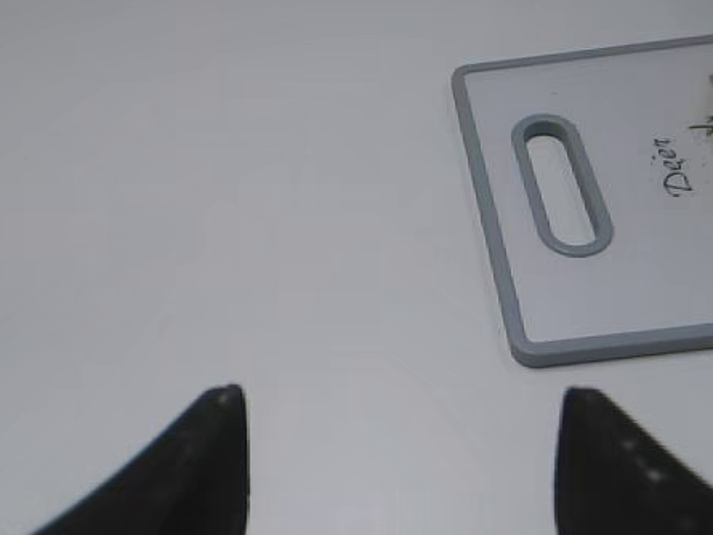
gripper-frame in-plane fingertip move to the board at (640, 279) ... Right 127 mm and down 89 mm.
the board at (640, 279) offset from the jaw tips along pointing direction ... 271 mm.
